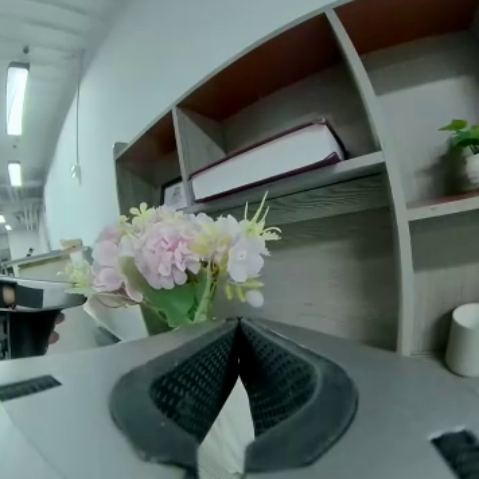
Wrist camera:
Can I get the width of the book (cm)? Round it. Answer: 5 centimeters.
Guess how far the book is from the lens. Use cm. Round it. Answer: 21 centimeters.
